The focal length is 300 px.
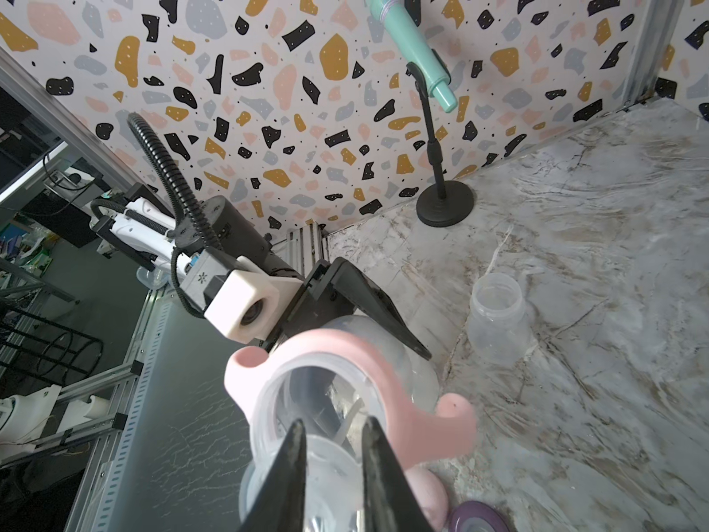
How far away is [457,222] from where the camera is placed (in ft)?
2.01

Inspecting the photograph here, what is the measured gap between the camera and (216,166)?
0.63 meters

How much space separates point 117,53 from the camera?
467mm

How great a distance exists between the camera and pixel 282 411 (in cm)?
12.9

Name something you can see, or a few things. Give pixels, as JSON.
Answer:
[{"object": "clear teat", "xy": [329, 470]}]

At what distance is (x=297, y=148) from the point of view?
634 millimetres

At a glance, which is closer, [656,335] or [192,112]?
[656,335]

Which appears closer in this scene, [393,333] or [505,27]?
[393,333]

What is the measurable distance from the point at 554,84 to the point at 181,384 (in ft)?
3.21

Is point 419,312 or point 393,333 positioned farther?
point 419,312

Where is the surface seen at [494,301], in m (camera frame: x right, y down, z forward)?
(0.167, 0.040, 0.371)

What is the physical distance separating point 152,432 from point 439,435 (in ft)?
2.30

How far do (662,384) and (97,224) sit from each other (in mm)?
768

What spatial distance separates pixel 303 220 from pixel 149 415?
21.23 inches

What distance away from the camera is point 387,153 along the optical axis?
677 millimetres

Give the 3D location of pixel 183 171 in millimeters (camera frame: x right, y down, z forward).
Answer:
(-375, -192, 625)

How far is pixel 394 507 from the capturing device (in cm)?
6.3

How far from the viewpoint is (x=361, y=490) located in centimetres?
11.5
